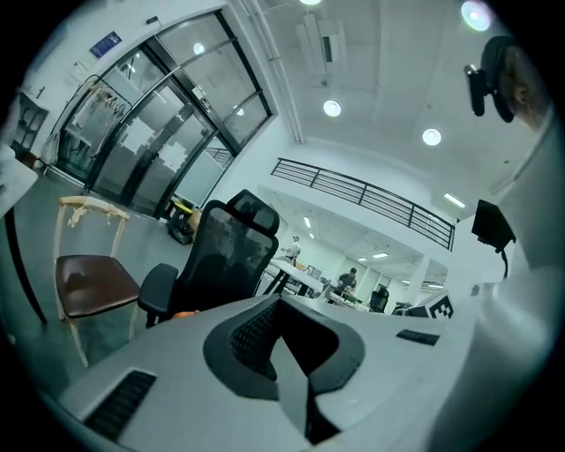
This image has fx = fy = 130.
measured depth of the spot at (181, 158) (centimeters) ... 229
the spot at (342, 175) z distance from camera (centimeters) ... 366
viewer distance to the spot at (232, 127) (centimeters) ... 299
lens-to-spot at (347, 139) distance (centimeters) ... 375
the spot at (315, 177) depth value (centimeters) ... 389
